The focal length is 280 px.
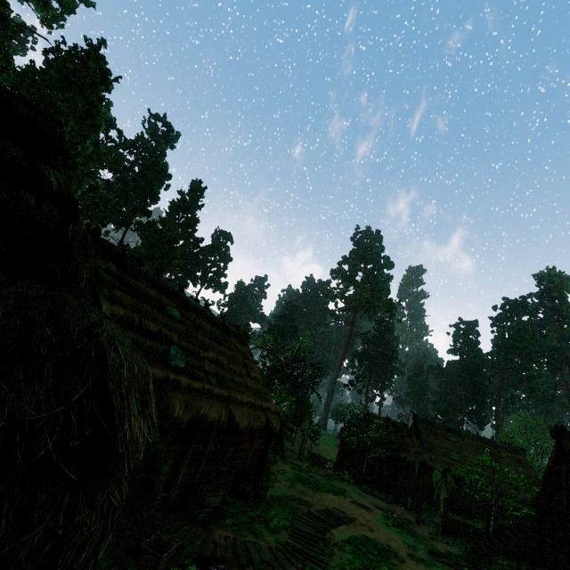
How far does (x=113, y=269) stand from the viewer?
986 centimetres

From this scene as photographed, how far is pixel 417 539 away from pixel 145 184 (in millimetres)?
53313

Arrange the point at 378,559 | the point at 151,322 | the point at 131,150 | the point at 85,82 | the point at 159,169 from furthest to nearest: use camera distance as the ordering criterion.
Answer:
the point at 131,150 > the point at 159,169 > the point at 85,82 > the point at 378,559 > the point at 151,322

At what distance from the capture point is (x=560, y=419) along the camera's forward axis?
6900 centimetres

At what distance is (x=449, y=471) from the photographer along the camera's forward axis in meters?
29.0

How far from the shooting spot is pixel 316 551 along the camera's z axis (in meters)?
10.4

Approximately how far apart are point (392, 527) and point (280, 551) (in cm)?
1005

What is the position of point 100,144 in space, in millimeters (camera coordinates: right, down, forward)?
(-24377, -18503, 37594)

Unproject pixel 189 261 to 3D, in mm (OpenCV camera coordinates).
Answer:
(-17847, -4399, 53125)

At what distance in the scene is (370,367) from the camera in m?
66.9

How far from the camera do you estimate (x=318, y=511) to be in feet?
49.2

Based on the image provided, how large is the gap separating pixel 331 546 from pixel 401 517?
33.6ft

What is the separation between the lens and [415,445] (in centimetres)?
2936

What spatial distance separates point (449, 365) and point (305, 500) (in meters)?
71.0

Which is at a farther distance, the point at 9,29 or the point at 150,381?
the point at 9,29

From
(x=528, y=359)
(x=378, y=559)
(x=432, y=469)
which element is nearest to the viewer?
(x=378, y=559)

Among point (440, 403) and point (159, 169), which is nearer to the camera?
point (159, 169)

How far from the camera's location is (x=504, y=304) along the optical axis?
234 ft

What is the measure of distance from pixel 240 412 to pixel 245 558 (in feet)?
16.3

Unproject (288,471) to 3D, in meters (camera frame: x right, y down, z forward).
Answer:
(0.22, 13.26, 20.25)

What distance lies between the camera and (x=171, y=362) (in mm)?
9766

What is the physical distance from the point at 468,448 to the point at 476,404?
129 feet

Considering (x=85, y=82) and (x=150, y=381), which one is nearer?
(x=150, y=381)
